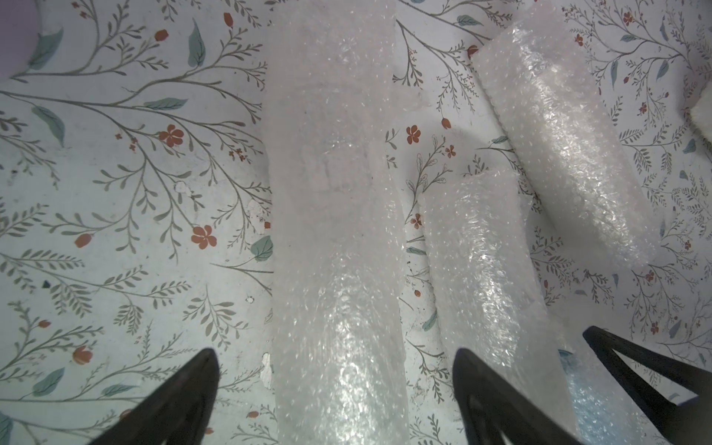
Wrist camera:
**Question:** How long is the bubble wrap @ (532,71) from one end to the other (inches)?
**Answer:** 9.6 inches.

